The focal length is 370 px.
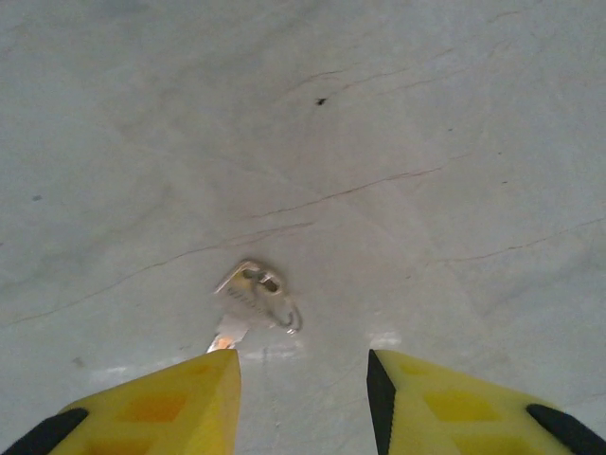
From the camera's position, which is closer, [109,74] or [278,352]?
[109,74]

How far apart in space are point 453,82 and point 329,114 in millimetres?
38

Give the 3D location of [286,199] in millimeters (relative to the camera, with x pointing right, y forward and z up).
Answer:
(-4, 121, 9)

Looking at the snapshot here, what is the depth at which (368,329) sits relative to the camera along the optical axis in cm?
13.7

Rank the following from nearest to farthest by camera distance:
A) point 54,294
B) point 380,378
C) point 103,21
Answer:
point 380,378, point 103,21, point 54,294

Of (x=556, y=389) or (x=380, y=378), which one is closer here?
(x=380, y=378)

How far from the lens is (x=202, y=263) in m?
0.127

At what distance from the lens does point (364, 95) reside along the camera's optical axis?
0.112 metres

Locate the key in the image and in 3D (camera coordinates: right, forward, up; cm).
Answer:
[253,292], at (-1.6, 13.1, -2.2)

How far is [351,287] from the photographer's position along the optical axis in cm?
13.1

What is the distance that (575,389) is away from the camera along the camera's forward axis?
5.82 inches

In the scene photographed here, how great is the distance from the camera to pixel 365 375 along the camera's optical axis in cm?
14.3

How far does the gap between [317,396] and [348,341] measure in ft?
0.090

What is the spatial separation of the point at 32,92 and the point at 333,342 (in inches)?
4.99

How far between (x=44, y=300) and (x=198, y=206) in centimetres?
6.6

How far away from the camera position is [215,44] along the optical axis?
0.349ft

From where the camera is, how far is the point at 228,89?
110mm

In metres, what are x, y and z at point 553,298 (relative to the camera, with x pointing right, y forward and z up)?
(0.093, 0.135, -0.025)
